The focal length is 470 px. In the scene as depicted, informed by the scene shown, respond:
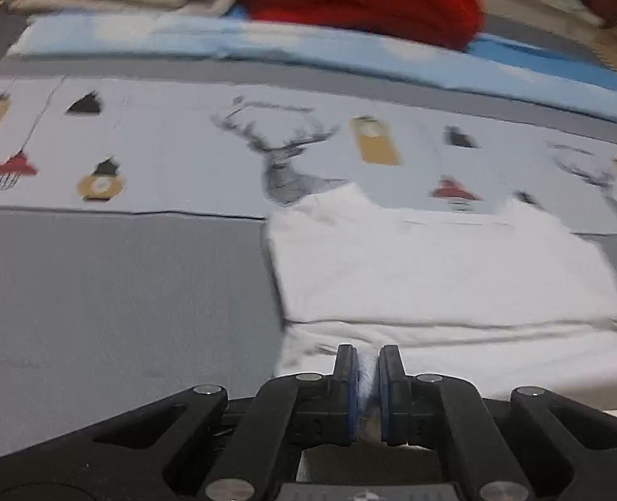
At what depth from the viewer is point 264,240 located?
1.704 ft

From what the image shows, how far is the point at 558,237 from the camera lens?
23.71 inches

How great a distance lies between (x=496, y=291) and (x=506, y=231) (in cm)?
12.1

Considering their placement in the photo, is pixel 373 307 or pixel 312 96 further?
pixel 312 96

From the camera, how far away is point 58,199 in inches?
19.69

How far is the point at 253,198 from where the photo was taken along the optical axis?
1.835ft

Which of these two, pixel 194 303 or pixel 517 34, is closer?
pixel 194 303

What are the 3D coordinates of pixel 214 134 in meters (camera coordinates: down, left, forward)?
(-0.161, 0.134, 0.632)

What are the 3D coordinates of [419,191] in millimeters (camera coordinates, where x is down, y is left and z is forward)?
(-82, -154, 633)

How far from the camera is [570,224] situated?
2.125 ft

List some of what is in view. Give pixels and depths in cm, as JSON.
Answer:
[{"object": "deer-print strip", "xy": [288, 150], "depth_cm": 63.8}, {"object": "blue sheet", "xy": [320, 56], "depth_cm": 83.4}, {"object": "small white garment", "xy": [445, 269], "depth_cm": 52.1}]

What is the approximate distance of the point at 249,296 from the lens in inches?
18.32

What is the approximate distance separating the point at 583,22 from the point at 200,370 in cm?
182.4

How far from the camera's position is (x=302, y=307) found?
1.508 ft

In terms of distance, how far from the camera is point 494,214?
2.037ft

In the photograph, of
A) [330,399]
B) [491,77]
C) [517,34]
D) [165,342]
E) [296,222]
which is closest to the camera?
[330,399]

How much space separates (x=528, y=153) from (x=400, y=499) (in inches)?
32.98

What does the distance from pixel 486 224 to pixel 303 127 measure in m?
0.302
